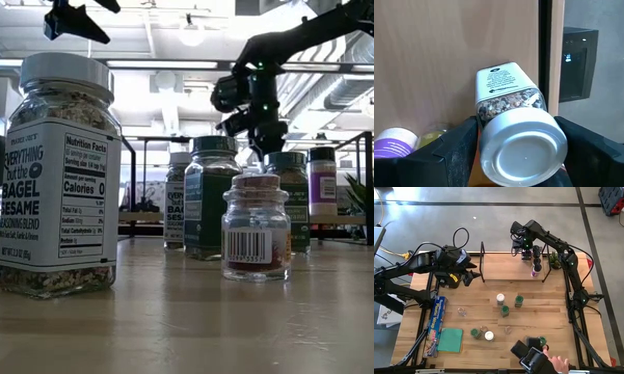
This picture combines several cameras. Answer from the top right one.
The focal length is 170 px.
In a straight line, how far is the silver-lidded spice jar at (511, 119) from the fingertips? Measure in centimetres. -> 3.1 centimetres.
